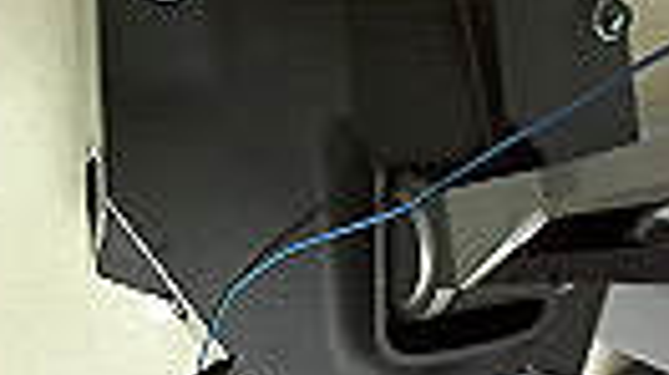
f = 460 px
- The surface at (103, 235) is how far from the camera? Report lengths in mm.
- I'd estimate 370 millimetres.
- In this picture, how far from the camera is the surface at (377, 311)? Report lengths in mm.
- Looks like 404 millimetres.
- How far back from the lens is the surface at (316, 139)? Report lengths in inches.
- 16.6 inches, roughly.
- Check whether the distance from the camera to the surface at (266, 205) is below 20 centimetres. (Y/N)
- N
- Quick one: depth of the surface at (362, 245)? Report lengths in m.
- The depth is 0.411 metres.
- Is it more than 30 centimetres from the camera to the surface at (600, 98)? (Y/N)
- Y
